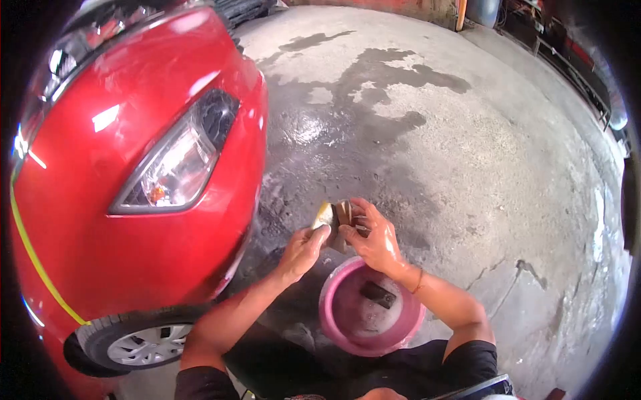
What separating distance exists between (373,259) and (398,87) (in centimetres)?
121.1

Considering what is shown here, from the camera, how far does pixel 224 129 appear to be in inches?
14.31

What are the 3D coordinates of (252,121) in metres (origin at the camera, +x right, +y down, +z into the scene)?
(-0.174, -0.200, 0.438)

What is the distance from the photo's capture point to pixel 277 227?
33.11 inches

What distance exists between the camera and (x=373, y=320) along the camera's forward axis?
0.566 meters

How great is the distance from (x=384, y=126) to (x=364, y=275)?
2.430ft

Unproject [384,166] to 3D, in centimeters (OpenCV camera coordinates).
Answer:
(26.3, -17.2, 88.3)

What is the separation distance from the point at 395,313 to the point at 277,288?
0.436m

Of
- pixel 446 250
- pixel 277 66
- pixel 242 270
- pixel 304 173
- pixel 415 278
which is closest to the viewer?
pixel 415 278

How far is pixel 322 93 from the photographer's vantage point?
3.741 ft

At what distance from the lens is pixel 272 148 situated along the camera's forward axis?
3.455ft

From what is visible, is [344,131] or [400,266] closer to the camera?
[400,266]

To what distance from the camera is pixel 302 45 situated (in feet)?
5.199

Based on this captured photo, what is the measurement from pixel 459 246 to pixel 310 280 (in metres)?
0.613

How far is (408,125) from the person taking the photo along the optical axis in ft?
3.168

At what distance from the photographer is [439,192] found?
79.1 cm

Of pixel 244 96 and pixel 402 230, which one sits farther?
pixel 402 230

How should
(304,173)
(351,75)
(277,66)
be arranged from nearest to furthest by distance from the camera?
(304,173) → (351,75) → (277,66)

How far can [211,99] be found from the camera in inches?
12.20

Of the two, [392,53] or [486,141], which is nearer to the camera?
[486,141]

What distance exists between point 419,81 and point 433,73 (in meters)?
0.201

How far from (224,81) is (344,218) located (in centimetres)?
36.7

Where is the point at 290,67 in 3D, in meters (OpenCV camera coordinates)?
(-0.282, -1.112, 1.364)
